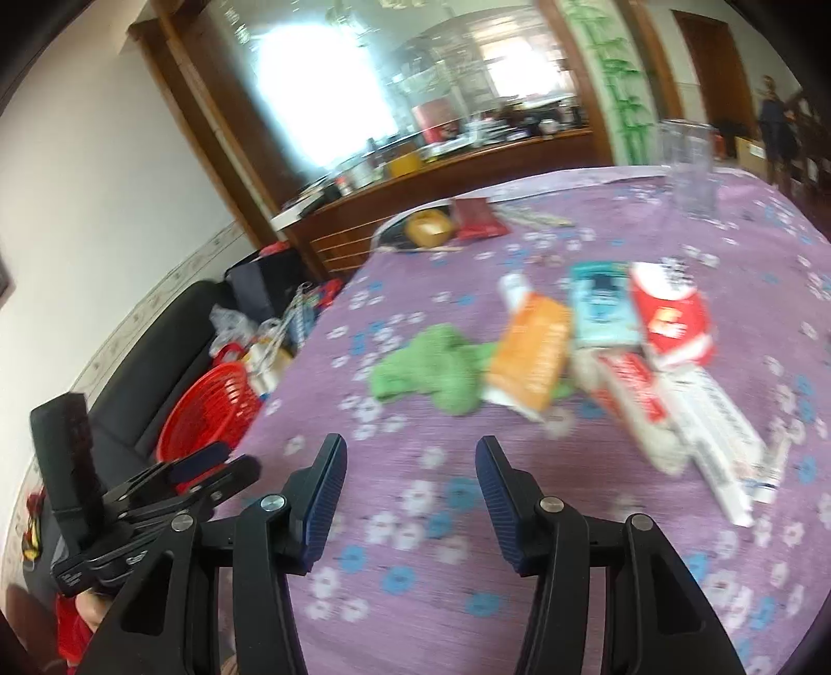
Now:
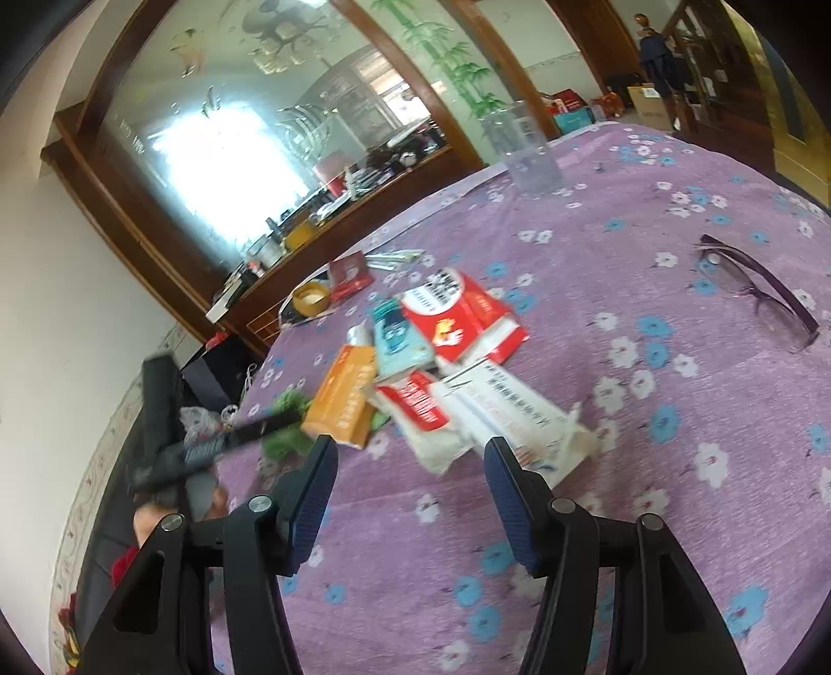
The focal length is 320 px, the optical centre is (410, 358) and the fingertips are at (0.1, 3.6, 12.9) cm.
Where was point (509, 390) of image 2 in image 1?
[723, 403]
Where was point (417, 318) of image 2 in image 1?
[641, 295]
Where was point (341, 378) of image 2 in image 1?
[531, 331]
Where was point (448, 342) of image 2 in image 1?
[665, 333]
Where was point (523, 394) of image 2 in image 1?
[732, 411]
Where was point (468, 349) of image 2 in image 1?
[681, 347]
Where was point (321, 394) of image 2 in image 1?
[507, 342]
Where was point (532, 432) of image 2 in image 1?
[742, 450]
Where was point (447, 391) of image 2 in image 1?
[672, 385]
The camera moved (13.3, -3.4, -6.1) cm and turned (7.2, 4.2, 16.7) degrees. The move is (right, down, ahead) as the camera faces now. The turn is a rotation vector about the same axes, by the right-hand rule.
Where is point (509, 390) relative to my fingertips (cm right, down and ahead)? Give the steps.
Same point in image 1: (723, 403)
Lens distortion: too large to triangulate
Estimated depth ≈ 20.9 cm
Right of the camera ≈ 6.7 cm
Down from the camera ≈ 2.2 cm
Offset = (right, down, depth) - fingertips = (6.7, 2.2, 20.9) - (0.1, 3.6, 12.9) = (6.6, -1.4, 8.0) cm
Between the fingers? no
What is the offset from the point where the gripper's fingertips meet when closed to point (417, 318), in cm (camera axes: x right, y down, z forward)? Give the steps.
Same point in image 1: (641, 295)
Lens distortion: too large to triangulate
Estimated depth ≈ 26.2 cm
Right of the camera = (x - centre x) * depth / focal length = (417 - 410) * 26.2 / 320 = 0.6 cm
Down from the camera = (y - centre y) * depth / focal length = (318 - 358) * 26.2 / 320 = -3.3 cm
Offset = (right, down, depth) - fingertips = (0.6, -3.3, 26.2) - (0.1, 3.6, 12.9) = (0.5, -6.9, 13.3) cm
Between the fingers? no
